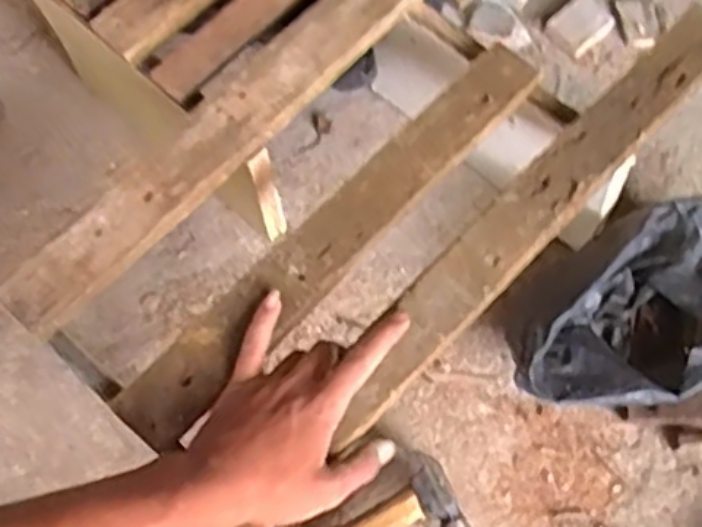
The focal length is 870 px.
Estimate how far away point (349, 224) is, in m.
0.588
